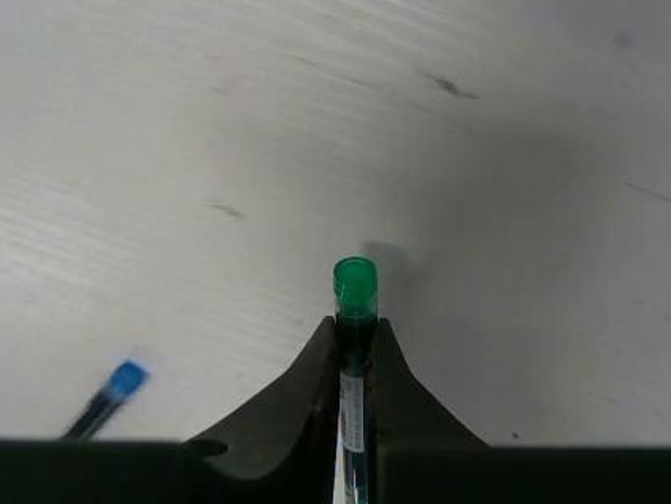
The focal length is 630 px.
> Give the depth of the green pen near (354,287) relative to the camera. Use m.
0.133
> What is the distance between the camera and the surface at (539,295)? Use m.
0.137
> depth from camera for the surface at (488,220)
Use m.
0.129
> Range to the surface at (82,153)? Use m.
0.153
